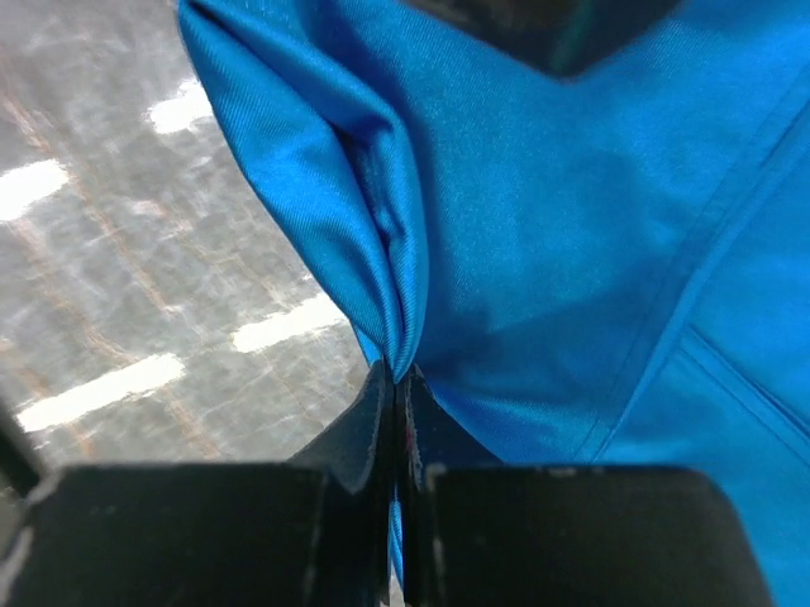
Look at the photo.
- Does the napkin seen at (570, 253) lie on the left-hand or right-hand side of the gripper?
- I'm going with right.
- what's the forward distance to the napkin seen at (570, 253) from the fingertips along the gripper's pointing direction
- Estimated 1.8 cm.
